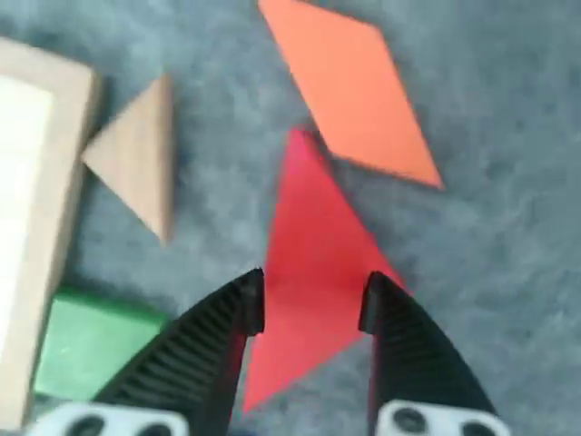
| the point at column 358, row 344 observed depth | 0.143 m |
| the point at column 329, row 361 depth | 0.145 m |
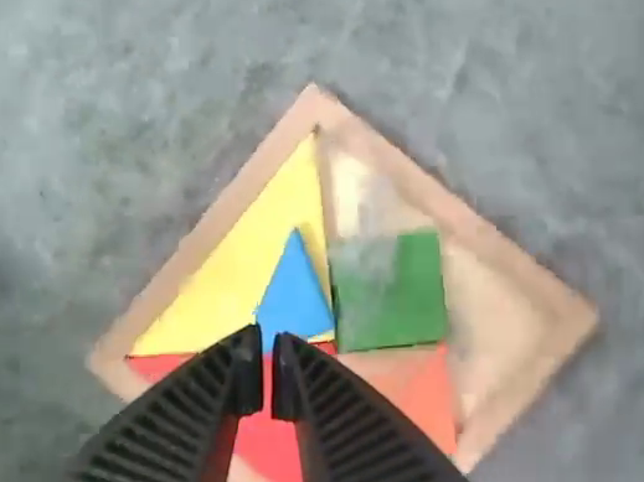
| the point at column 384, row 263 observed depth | 0.186 m |
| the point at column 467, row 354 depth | 0.194 m |
